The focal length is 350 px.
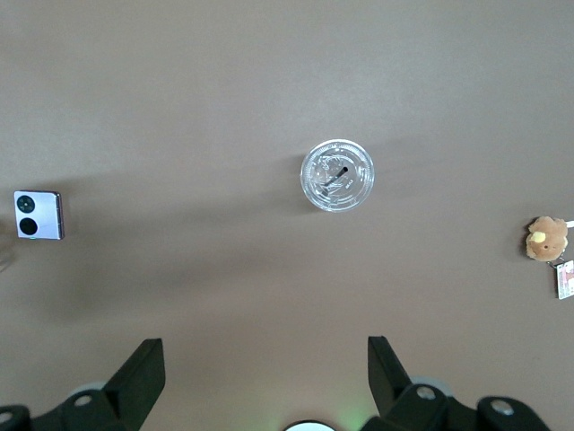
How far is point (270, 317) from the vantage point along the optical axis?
2.165 feet

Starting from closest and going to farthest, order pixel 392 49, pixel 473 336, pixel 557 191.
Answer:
pixel 392 49 → pixel 557 191 → pixel 473 336

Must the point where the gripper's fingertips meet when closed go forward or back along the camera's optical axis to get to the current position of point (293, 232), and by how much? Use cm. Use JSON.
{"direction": "forward", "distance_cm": 46.1}

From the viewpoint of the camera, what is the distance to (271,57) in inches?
22.22

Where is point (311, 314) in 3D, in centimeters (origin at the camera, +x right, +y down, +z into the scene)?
(4.3, 18.5, 65.8)

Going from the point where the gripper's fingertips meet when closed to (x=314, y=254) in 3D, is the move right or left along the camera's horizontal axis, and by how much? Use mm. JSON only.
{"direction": "right", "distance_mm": 56}

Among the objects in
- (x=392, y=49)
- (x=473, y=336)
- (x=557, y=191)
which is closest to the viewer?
(x=392, y=49)

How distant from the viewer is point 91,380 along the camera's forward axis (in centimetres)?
69.3

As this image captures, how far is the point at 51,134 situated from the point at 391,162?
0.588 meters

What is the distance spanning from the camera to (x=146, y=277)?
646 mm

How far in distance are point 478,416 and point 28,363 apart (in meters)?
0.855

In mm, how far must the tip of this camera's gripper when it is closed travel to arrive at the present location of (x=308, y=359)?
561

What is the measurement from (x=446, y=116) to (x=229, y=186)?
15.27 inches

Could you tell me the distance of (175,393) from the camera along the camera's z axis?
0.697 m

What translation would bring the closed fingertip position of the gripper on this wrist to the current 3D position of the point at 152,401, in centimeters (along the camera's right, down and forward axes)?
(-4.3, 1.3, -2.8)

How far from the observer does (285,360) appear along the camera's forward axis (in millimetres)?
679

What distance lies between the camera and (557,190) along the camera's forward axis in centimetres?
60.4

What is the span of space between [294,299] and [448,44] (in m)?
0.509

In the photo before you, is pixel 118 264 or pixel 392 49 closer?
pixel 392 49

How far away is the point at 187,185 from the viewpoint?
609 millimetres

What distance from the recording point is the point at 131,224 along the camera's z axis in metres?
0.625

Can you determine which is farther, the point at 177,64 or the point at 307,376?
the point at 307,376

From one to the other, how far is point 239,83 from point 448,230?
447 millimetres

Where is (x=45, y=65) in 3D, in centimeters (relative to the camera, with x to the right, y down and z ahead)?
(-40.5, -25.0, 57.0)

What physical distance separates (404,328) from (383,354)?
58.6 centimetres

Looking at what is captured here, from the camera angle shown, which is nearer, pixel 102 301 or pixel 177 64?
pixel 177 64

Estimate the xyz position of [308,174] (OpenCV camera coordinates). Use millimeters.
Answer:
(27, -58, 475)
